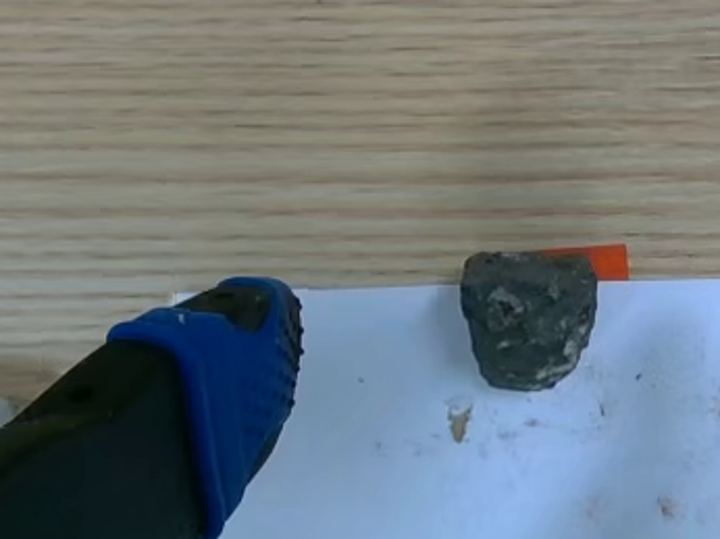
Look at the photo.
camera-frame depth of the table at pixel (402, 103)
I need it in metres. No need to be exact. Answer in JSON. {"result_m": 0.14}
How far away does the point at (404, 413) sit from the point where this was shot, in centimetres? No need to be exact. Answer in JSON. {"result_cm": 15}
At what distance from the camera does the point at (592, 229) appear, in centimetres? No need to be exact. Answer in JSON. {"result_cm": 14}
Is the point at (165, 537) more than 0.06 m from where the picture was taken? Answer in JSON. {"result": true}
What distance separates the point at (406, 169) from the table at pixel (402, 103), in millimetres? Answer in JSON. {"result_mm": 11}
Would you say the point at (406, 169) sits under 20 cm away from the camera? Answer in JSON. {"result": true}
